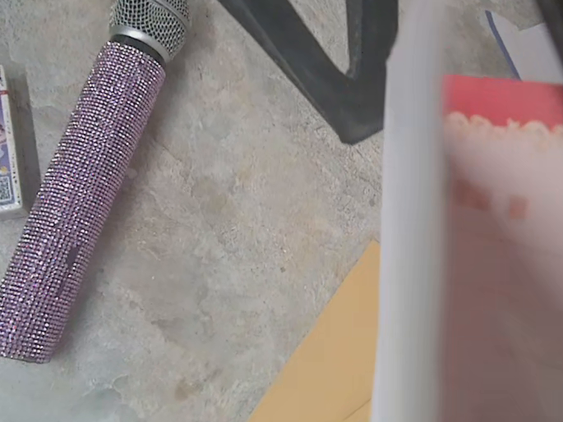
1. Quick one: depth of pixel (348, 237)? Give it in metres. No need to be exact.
That's 0.41 metres.
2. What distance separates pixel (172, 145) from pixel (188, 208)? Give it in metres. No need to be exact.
About 0.04 metres, straight-line.
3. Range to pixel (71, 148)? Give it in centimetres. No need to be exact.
About 36 centimetres from the camera.
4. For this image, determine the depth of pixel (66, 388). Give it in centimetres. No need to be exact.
It's roughly 36 centimetres from the lens.
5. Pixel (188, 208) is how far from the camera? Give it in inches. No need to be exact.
Around 16 inches.
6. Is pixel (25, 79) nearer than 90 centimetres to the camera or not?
yes
